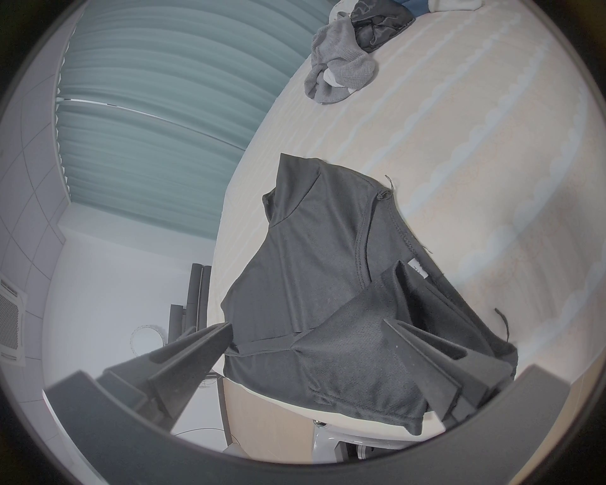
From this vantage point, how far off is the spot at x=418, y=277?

About 0.114 metres

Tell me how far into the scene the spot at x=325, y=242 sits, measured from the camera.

About 0.213 metres

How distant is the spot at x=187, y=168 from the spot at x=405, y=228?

About 2.014 metres

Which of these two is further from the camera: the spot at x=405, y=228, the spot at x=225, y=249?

The spot at x=225, y=249

